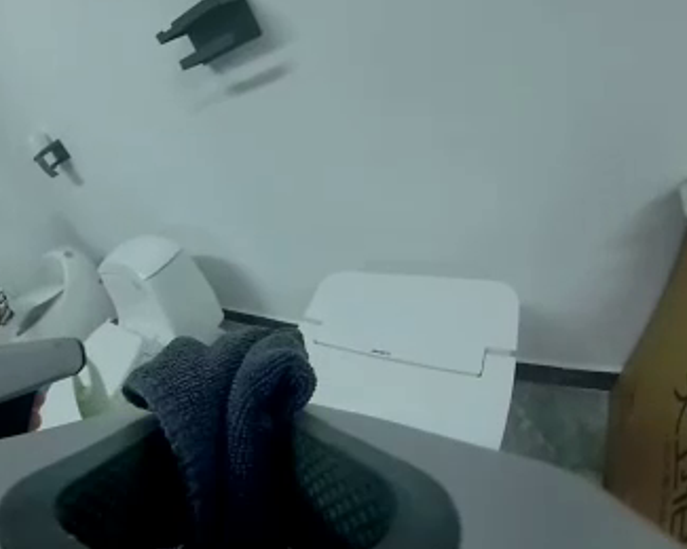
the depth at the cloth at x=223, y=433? 85 millimeters.
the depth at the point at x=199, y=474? 77 millimeters.
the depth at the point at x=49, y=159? 941 millimeters.
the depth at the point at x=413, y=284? 670 millimeters.
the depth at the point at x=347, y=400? 539 millimeters.
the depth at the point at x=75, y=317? 1322 millimeters.
